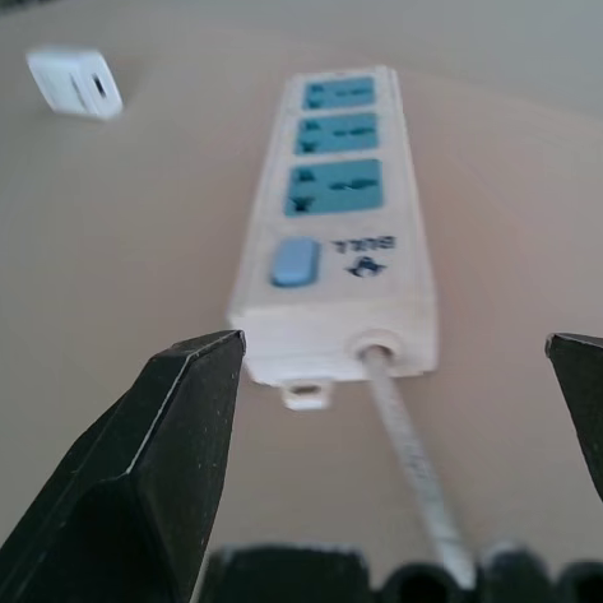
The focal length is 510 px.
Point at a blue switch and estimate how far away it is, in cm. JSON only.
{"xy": [292, 261], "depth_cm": 16.6}
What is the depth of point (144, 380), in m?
0.072
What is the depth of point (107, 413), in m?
0.069
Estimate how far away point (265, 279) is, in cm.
16.5
